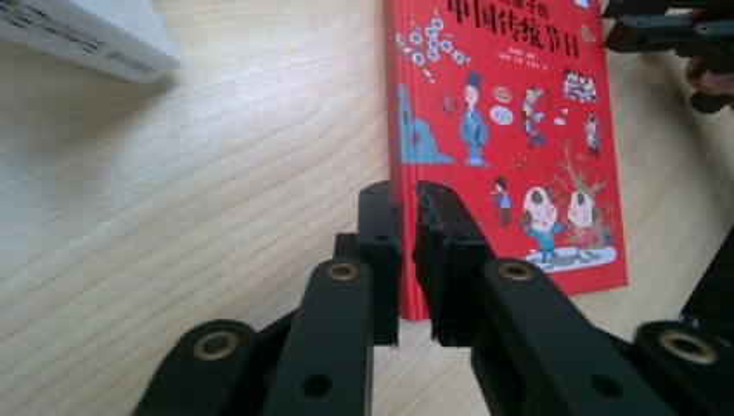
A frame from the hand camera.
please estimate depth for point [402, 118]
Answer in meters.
It's about 0.173 meters away.
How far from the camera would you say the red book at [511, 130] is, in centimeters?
That's 20.6 centimeters.
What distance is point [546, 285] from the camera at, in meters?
Its depth is about 0.068 meters.
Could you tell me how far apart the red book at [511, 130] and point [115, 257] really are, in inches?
Somewhere around 7.6 inches.
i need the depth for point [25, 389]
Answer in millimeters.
Roughly 112 millimeters.
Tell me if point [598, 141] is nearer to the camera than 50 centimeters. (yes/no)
yes
